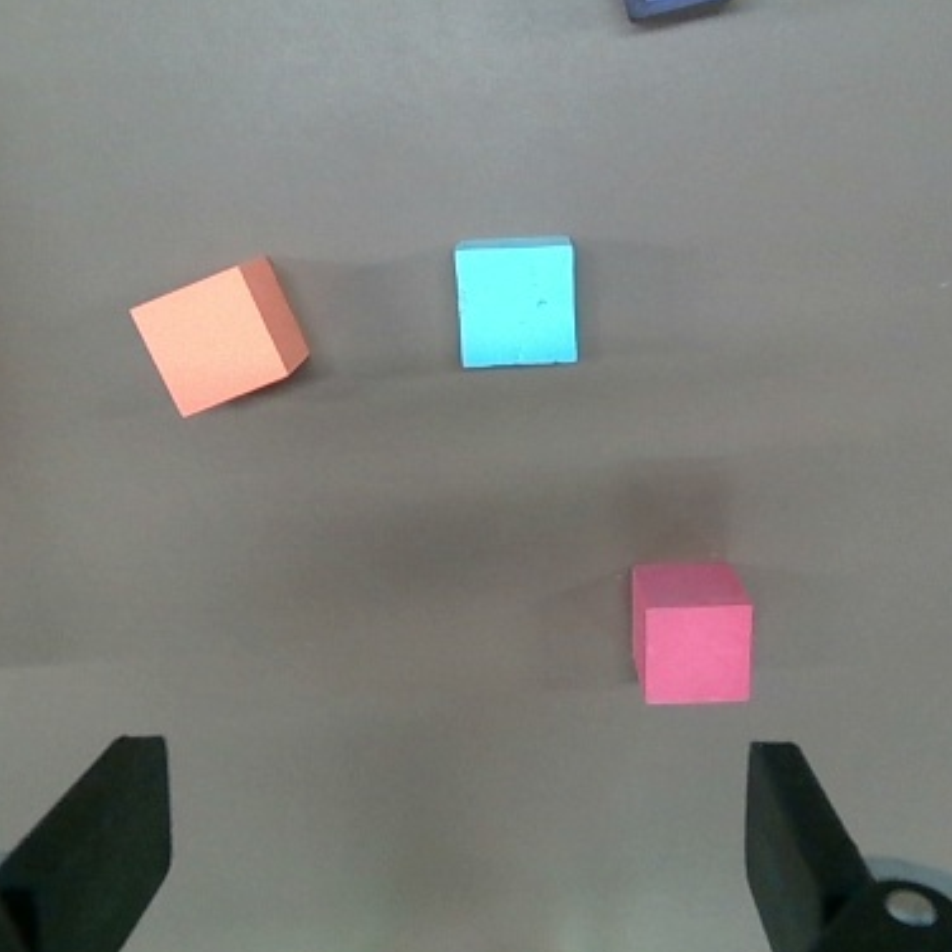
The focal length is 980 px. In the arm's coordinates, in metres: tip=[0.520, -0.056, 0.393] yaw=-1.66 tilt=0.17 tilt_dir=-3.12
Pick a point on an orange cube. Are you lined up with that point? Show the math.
Orange cube: pixel (221, 338)
Spot straight below the gripper: (489, 342)
Error right in the picture ≈ -0.133 m
Error up in the picture ≈ 0.005 m
Picture right, in the arm's axes = (cos(yaw), sin(yaw)) = (cos(-1.66), sin(-1.66)) = (-0.089, -0.996)
Picture up, in the arm's axes = (-sin(yaw), cos(yaw)) = (0.996, -0.089)
Move = error right × picture right + error up × picture up = -0.133 × (-0.089, -0.996) + 0.005 × (0.996, -0.089) = (0.017, 0.132) m
Goal = tip + move = (0.520, -0.056) + (0.017, 0.132) = (0.537, 0.076) m
Distance to move = √(0.017² + 0.132²) = 0.133 m
Lined up (within 0.02 m)? 0.133 ≥ 0.02, so no
